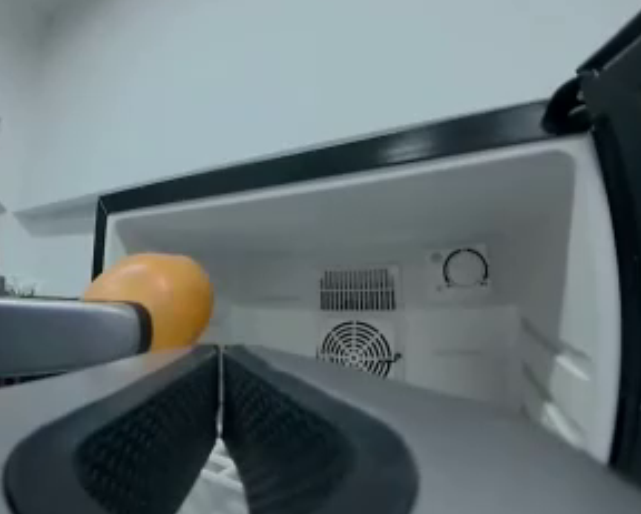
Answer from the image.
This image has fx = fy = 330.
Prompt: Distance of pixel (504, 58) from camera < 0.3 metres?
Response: no

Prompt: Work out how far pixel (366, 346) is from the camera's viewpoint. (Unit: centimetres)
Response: 40.6 centimetres

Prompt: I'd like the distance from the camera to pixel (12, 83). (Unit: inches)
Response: 58.1 inches

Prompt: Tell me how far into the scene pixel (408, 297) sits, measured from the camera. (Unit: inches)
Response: 15.6 inches

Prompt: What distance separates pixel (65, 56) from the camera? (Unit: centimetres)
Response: 146.2 centimetres

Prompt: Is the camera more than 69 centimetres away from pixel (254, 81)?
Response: yes

